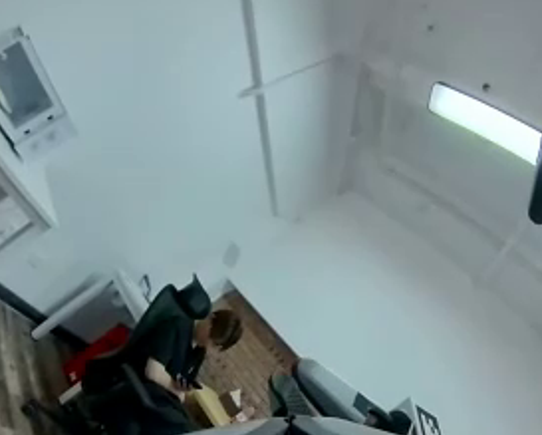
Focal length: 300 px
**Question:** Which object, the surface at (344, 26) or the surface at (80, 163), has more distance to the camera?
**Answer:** The surface at (344, 26) is farther.

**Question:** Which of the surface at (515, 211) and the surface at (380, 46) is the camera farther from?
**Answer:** the surface at (380, 46)

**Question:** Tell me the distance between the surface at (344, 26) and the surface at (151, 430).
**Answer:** Roughly 9.5 ft in a straight line.

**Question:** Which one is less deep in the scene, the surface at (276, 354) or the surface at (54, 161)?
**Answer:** The surface at (54, 161), it seems.

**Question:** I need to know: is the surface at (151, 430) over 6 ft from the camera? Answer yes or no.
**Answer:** No

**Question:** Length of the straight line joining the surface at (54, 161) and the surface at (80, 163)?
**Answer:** Close to 0.5 ft.

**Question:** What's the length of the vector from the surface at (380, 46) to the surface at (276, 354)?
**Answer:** approx 9.3 ft

